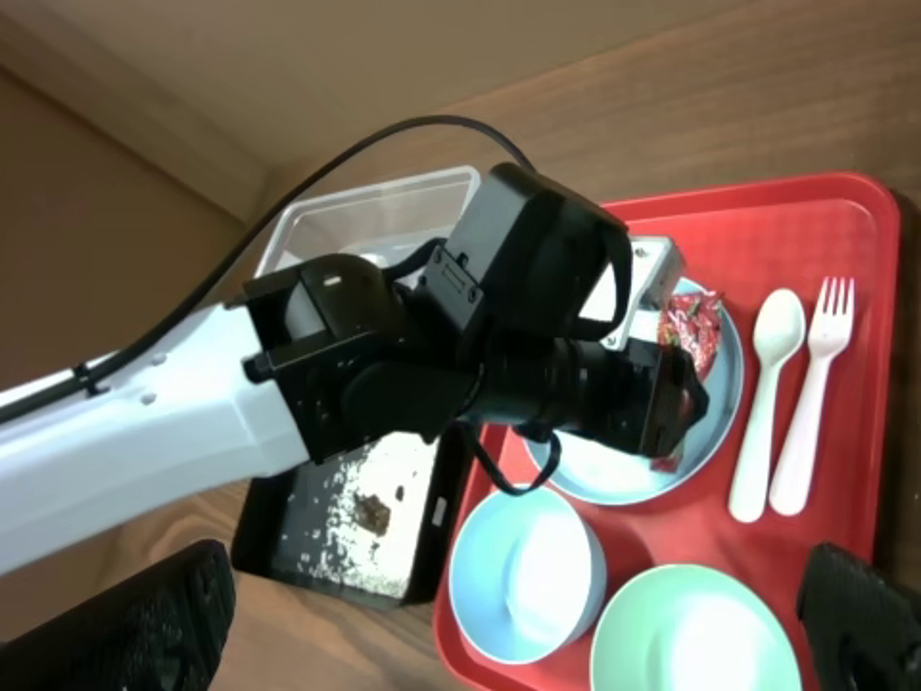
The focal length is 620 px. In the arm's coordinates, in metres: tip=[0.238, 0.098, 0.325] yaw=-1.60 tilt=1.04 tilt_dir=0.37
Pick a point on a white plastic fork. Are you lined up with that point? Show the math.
White plastic fork: at (835, 306)
Going straight down, the gripper lands at: (850, 648)
Offset right in the image: about 0.037 m (measured parallel to the ground, though from here the point appears left of the landing spot)
Offset up in the image: about 0.202 m
Image right, in the arm's axes = (cos(yaw), sin(yaw)) = (cos(-1.60), sin(-1.60)) = (-0.029, -1.000)
Image up, in the arm's axes = (-sin(yaw), cos(yaw)) = (1.000, -0.029)
Move = offset right * image right + offset up * image up = 0.037 * (-0.029, -1.000) + 0.202 * (1.000, -0.029) = (0.201, -0.043) m
Goal = tip + move = (0.238, 0.098) + (0.201, -0.043) = (0.439, 0.055) m
Distance to move = sqrt(0.201^2 + (-0.043)^2) = 0.206 m
Lined up (within 0.02 m)? 0.206 >= 0.02, so no
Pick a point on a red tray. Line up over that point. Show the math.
Red tray: at (766, 237)
Going straight down, the gripper lands at: (850, 648)
Offset right in the image: about 0.004 m
Offset up in the image: about 0.277 m
Image right, in the arm's axes = (cos(yaw), sin(yaw)) = (cos(-1.60), sin(-1.60)) = (-0.029, -1.000)
Image up, in the arm's axes = (-sin(yaw), cos(yaw)) = (1.000, -0.029)
Move = offset right * image right + offset up * image up = 0.004 * (-0.029, -1.000) + 0.277 * (1.000, -0.029) = (0.277, -0.012) m
Goal = tip + move = (0.238, 0.098) + (0.277, -0.012) = (0.515, 0.086) m
Distance to move = sqrt(0.277^2 + (-0.012)^2) = 0.277 m
Lined up to begin with (within 0.02 m)? 0.277 >= 0.02, so no
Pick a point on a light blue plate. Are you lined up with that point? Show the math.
Light blue plate: at (605, 476)
Going straight down, the gripper lands at: (850, 648)
Offset right in the image: about -0.142 m
Offset up in the image: about 0.118 m
Image right, in the arm's axes = (cos(yaw), sin(yaw)) = (cos(-1.60), sin(-1.60)) = (-0.029, -1.000)
Image up, in the arm's axes = (-sin(yaw), cos(yaw)) = (1.000, -0.029)
Move = offset right * image right + offset up * image up = -0.142 * (-0.029, -1.000) + 0.118 * (1.000, -0.029) = (0.122, 0.139) m
Goal = tip + move = (0.238, 0.098) + (0.122, 0.139) = (0.360, 0.237) m
Distance to move = sqrt(0.122^2 + 0.139^2) = 0.185 m
Lined up (within 0.02 m)? 0.185 >= 0.02, so no
